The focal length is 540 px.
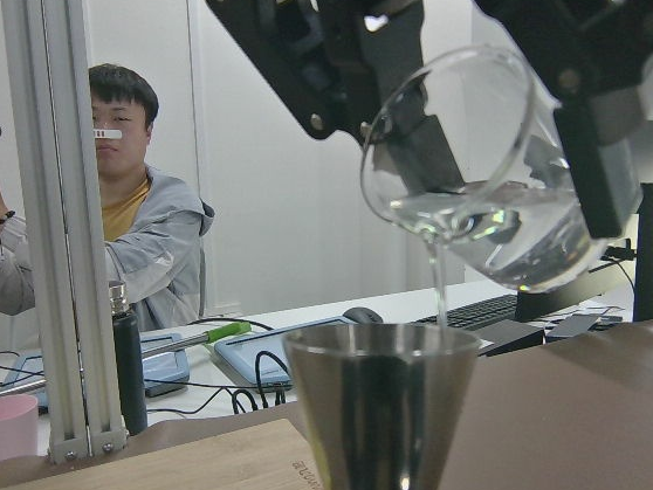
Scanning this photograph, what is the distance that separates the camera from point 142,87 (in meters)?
1.248

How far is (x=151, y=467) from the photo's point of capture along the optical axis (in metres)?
0.487

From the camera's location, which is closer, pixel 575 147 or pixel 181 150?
pixel 575 147

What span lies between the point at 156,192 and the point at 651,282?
3.537ft

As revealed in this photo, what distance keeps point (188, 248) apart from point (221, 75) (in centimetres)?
135.8

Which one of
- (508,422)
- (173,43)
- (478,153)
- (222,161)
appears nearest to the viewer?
(478,153)

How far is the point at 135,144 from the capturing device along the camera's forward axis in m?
1.254

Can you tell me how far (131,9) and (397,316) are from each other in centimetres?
177.3

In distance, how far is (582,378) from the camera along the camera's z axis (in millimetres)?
692

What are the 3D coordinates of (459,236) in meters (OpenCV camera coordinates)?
(0.048, -0.003, 0.195)

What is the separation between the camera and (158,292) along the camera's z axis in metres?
1.284

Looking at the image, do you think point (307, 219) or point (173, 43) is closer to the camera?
point (173, 43)

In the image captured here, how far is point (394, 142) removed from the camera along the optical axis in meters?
0.206

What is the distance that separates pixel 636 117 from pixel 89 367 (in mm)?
501

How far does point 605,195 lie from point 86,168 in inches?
17.71

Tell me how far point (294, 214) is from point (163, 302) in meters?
1.451

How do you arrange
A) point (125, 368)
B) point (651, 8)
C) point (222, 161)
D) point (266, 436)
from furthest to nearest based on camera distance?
1. point (222, 161)
2. point (125, 368)
3. point (266, 436)
4. point (651, 8)

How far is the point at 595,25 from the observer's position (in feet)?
0.430

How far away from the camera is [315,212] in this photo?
2.743 meters

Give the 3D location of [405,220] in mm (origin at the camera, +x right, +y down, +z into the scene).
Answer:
(30, -9, 207)

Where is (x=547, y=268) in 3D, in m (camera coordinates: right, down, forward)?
(0.079, 0.008, 0.193)

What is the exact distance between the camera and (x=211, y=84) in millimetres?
2438

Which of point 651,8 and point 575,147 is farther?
point 575,147
